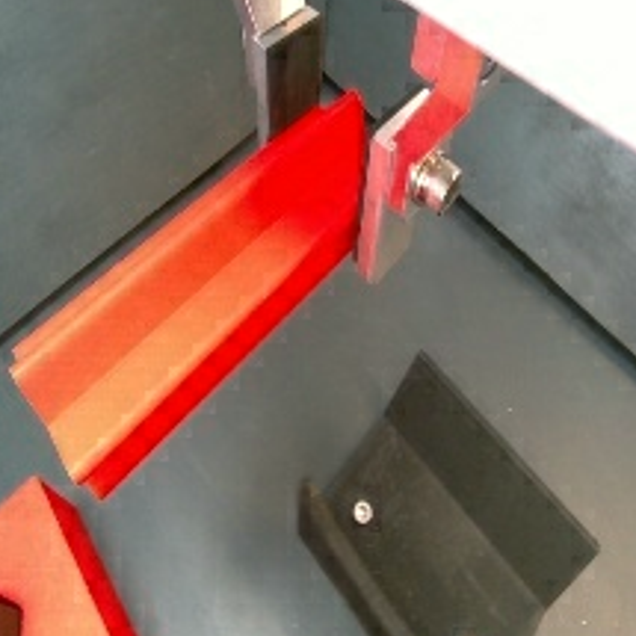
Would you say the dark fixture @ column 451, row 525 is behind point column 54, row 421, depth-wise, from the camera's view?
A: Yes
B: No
A
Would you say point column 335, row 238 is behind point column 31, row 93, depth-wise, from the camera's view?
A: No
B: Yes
A
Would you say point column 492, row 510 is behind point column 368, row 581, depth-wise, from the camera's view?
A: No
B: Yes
B
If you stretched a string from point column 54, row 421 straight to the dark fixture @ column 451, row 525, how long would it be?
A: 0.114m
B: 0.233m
B
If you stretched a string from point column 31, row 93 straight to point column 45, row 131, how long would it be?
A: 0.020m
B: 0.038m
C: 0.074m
A
